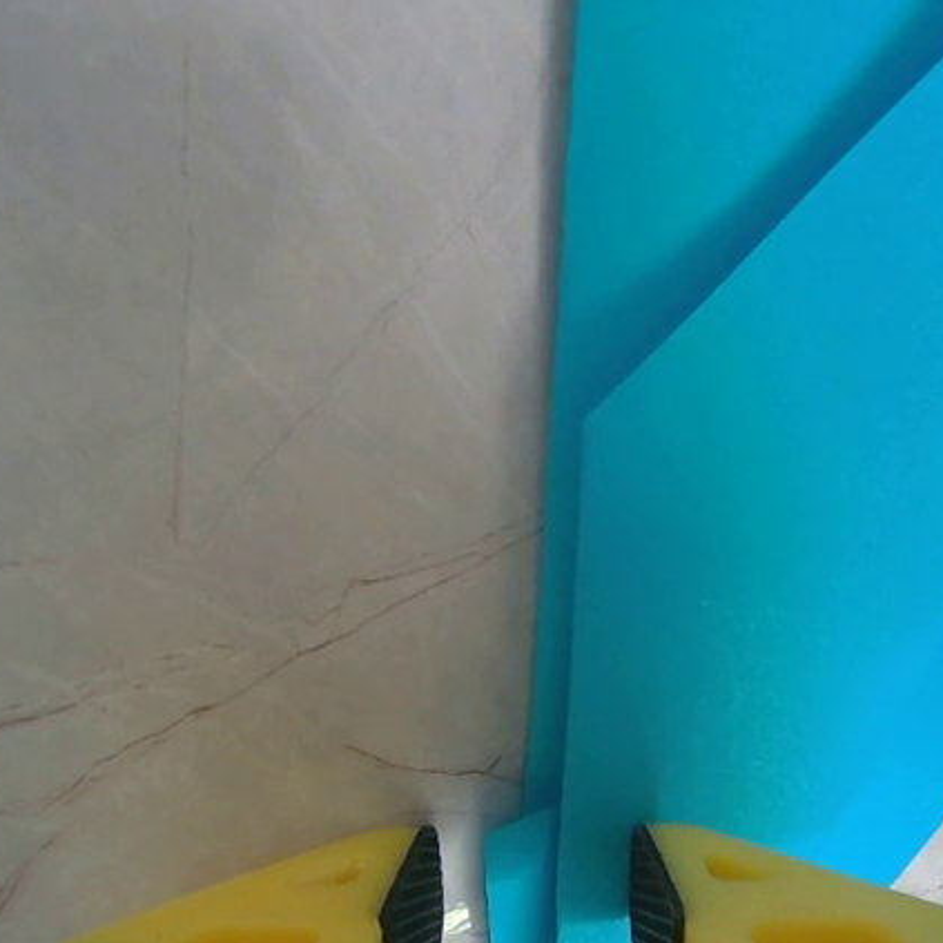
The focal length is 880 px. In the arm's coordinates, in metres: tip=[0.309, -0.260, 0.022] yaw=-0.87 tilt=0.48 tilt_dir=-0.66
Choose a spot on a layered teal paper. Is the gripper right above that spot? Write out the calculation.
Layered teal paper: pixel (861, 489)
Going straight down, the gripper lands at: (514, 845)
Gap right in the image ≈ 0.044 m
Gap up in the image ≈ 0.035 m
Image right, in the arm's axes = (cos(yaw), sin(yaw)) = (cos(-0.87), sin(-0.87)) = (0.645, -0.764)
Image up, in the arm's axes = (-sin(yaw), cos(yaw)) = (0.764, 0.645)
Move = gap right × image right + gap up × image up = 0.044 × (0.645, -0.764) + 0.035 × (0.764, 0.645) = (0.055, -0.011) m
Target = tip + move = (0.309, -0.260) + (0.055, -0.011) = (0.364, -0.271) m
Length of the move = √(0.055² + (-0.011)²) = 0.056 m
Lined up (within 0.02 m)? 0.056 ≥ 0.02, so no
